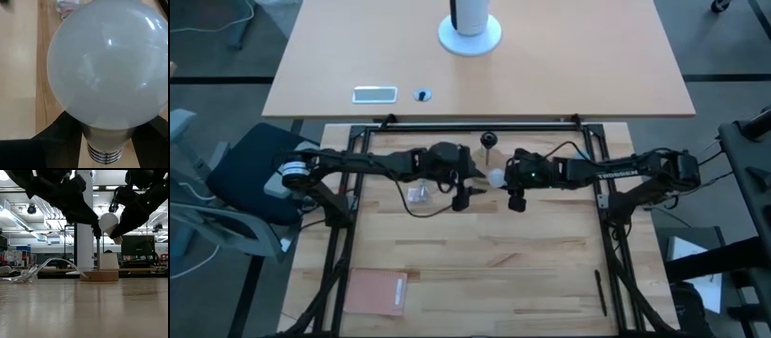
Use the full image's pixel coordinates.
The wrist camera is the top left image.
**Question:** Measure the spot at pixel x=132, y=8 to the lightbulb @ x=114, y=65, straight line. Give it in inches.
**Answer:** My estimate is 1.0 in.

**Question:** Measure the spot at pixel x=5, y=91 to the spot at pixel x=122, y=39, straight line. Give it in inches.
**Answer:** My estimate is 8.8 in.

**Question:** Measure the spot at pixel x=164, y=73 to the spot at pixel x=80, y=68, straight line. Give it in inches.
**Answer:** My estimate is 1.3 in.

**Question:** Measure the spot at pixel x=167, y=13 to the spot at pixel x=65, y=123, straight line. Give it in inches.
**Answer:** My estimate is 17.6 in.

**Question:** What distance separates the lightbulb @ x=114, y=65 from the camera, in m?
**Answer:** About 0.056 m.

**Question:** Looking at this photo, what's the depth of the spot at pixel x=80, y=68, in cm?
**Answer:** Close to 5.9 cm.

